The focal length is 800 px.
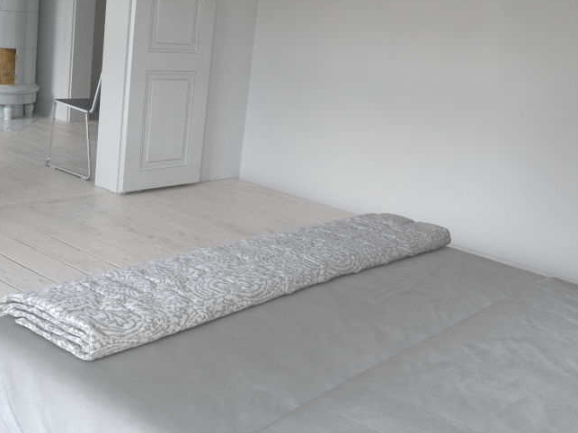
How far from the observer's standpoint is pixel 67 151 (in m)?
5.94

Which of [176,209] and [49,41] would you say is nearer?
[176,209]

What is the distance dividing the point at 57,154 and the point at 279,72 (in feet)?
5.75

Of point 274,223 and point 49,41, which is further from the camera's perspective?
point 49,41

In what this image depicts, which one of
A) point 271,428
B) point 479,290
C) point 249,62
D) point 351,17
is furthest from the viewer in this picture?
point 249,62

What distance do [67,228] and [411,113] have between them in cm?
213

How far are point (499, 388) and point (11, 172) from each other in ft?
14.0

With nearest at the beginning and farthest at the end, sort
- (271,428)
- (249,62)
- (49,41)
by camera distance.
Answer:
(271,428)
(249,62)
(49,41)

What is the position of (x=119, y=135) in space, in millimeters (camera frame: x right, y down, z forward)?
(-1038, -497, 4813)

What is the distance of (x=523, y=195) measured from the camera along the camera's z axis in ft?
14.6

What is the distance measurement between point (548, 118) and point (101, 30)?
5.28 meters

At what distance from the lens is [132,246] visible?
3.94 meters

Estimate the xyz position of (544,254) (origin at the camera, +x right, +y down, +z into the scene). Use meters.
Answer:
(1.39, 0.21, 4.43)

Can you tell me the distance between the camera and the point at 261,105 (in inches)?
219

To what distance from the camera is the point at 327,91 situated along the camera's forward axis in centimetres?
519

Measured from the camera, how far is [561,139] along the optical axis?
4.29 m

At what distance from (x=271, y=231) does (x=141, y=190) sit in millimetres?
1021

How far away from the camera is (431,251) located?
8.33ft

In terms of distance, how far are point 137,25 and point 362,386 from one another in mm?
3583

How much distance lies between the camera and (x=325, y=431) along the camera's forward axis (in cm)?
134

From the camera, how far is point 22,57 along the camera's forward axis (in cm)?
683

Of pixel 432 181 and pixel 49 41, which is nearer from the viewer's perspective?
pixel 432 181

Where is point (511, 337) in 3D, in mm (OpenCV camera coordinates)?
(471, 255, 1723)
